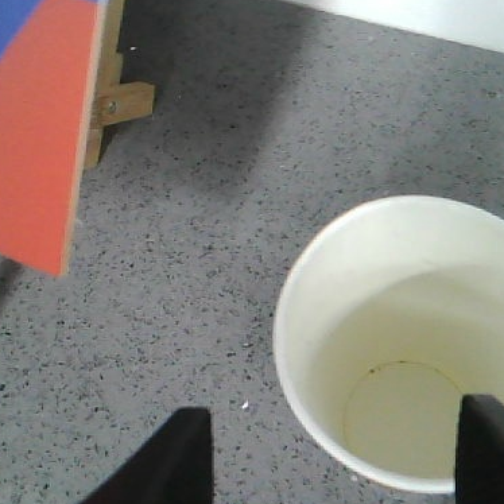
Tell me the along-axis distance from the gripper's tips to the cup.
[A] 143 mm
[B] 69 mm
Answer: A
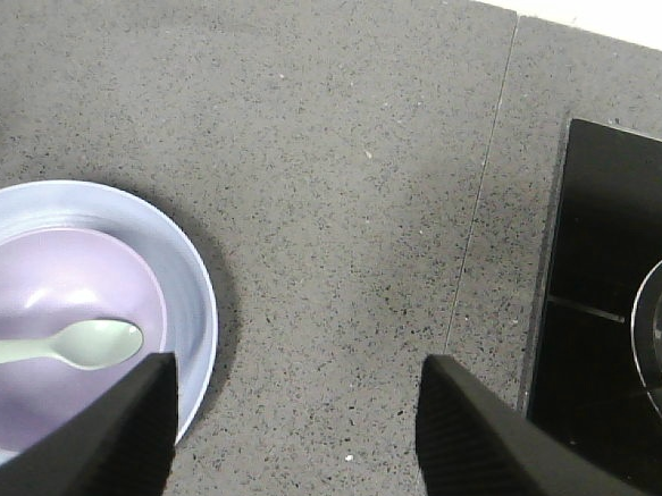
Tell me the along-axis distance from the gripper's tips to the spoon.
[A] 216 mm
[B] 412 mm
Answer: A
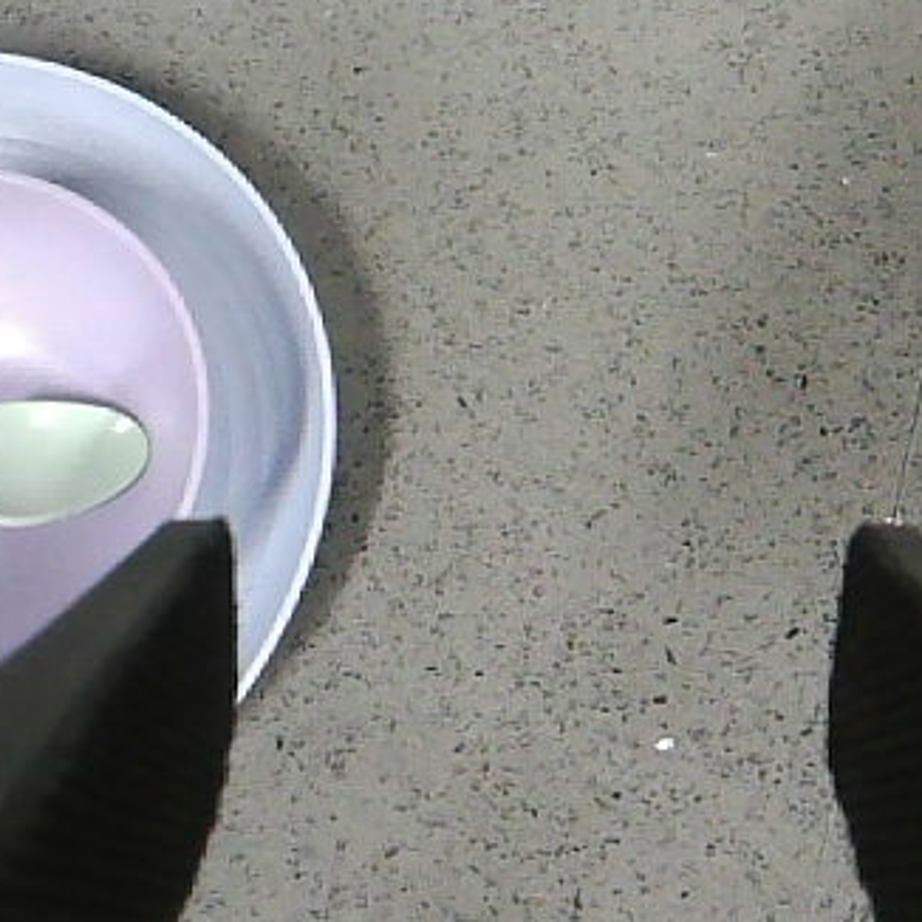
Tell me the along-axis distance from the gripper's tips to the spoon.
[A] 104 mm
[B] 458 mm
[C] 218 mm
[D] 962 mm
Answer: C
